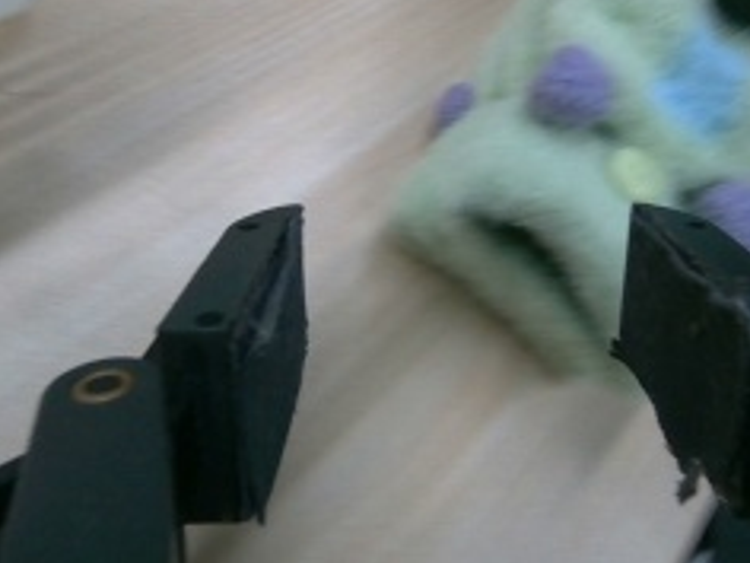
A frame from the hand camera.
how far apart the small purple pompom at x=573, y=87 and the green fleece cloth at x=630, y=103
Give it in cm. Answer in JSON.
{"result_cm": 1.3}
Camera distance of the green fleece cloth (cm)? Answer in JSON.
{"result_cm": 13.4}
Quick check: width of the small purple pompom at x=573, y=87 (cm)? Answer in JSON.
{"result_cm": 1.5}
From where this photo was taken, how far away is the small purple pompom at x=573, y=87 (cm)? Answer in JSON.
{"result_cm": 13.0}
